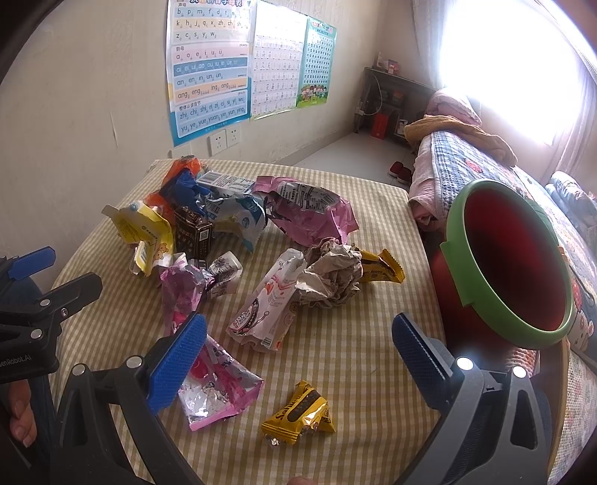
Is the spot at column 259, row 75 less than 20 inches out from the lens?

No

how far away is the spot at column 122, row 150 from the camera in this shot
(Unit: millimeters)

~468 millimeters

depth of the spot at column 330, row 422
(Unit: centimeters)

~14 centimeters

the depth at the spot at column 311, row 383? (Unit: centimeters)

~18 centimeters

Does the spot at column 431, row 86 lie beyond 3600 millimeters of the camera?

No

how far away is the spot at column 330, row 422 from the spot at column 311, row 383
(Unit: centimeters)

~5 centimeters

